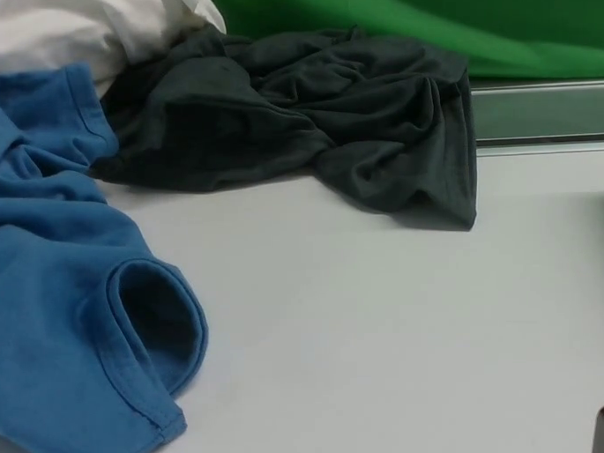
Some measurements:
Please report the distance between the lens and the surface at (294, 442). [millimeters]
Looks like 324mm.
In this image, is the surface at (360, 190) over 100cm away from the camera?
no
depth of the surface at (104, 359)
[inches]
Maybe 13.5in.
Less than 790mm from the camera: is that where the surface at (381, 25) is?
yes
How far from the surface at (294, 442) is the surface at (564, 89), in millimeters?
Best guess: 422mm.
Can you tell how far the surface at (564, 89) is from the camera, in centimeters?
It's about 62.9cm away.
